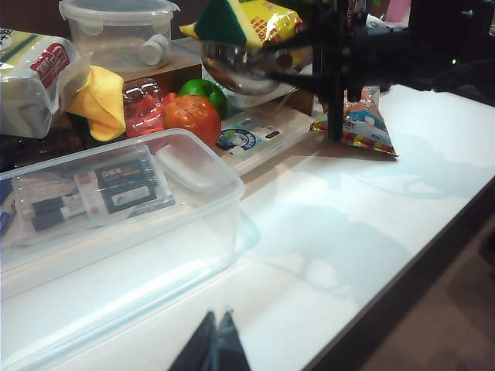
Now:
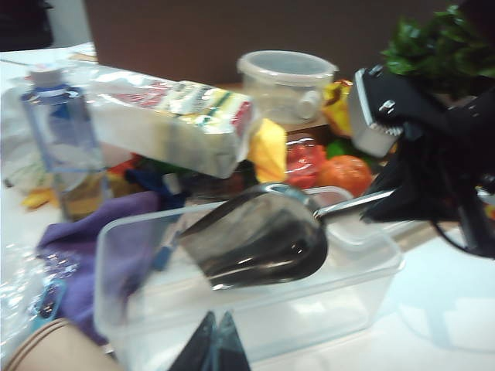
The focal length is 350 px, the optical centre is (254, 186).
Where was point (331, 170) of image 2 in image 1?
[173, 112]
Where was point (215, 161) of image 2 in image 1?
[22, 117]
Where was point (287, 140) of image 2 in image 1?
[125, 87]
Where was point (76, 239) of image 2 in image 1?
out of view
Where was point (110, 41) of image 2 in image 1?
out of view
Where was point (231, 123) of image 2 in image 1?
[30, 66]
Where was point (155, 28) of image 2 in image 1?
out of view
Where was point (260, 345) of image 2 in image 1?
[112, 312]
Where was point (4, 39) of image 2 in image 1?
out of view
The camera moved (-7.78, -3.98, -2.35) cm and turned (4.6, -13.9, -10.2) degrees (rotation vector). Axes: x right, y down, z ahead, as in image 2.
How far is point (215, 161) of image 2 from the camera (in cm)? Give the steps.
Same point in image 1: (22, 117)
Lens distortion: small
With the camera's turn undone = (22, 117) rotated by (-4.6, 13.9, 10.2) degrees = (142, 124)
Disparity in x = 142 − 215 = -73 px
Pixels from centre = 142 − 254 = -112 px
Depth = (focal length × move right − pixels from centre × move ahead) / disparity = (350 × (-7.78) − (-112) × (-2.35)) / (-73) = (-2723 − 263.2) / (-73) = -2986.2 / (-73) = 40.9 cm
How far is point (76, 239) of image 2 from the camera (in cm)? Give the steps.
Same point in image 1: out of view, so can't triangulate
Depth by eye ≈ 41.1 cm
